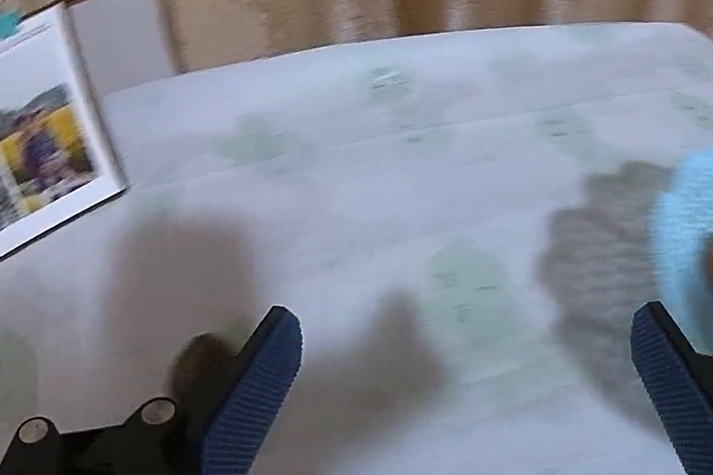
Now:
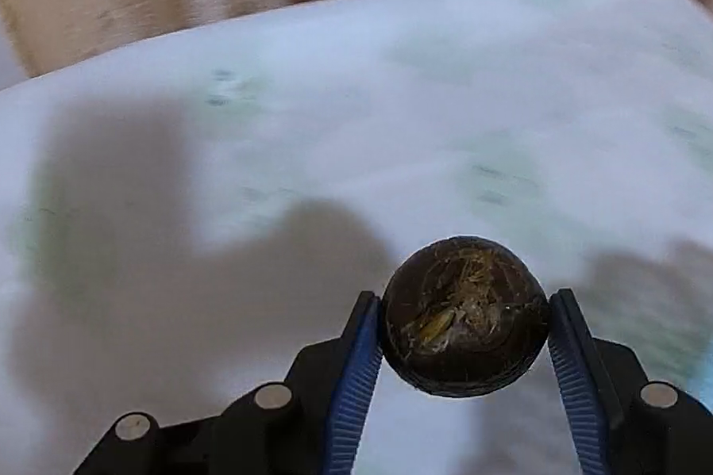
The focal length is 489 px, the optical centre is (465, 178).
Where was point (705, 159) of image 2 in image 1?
[705, 123]
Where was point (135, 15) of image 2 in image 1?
hidden
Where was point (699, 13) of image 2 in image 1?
[710, 45]
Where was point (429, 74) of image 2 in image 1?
[514, 76]
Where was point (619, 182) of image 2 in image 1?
[641, 130]
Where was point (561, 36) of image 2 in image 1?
[602, 58]
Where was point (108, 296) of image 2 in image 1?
[306, 174]
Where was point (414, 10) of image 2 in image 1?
[503, 41]
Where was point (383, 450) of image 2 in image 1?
[490, 245]
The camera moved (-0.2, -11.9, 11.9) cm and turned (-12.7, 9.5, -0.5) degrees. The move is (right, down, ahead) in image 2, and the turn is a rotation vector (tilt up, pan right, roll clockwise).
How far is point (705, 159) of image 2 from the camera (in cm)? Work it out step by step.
Match in image 1: (705, 123)
Lens distortion: too large to triangulate
Depth ≈ 26.8 cm
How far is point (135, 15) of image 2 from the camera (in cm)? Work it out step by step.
Match in image 1: hidden, so can't triangulate
Depth ≈ 40.3 cm
